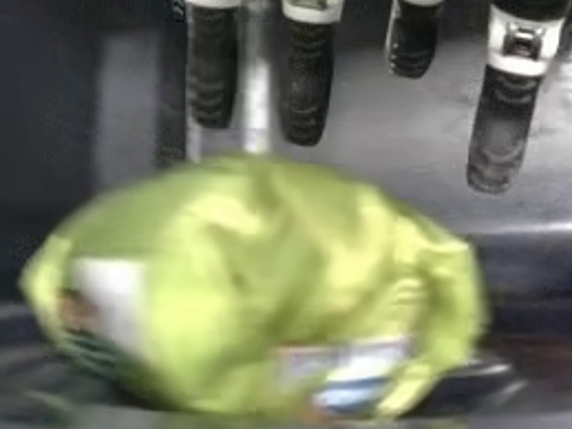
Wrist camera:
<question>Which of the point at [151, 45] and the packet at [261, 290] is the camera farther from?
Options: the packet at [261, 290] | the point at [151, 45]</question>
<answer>the point at [151, 45]</answer>
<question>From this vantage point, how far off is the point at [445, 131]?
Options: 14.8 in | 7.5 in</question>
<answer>14.8 in</answer>
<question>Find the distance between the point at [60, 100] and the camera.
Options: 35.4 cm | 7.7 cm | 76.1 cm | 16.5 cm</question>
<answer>35.4 cm</answer>
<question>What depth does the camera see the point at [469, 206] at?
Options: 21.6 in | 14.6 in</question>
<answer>14.6 in</answer>
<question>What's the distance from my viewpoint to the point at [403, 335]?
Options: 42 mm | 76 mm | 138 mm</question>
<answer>138 mm</answer>
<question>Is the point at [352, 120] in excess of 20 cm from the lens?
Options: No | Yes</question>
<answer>Yes</answer>
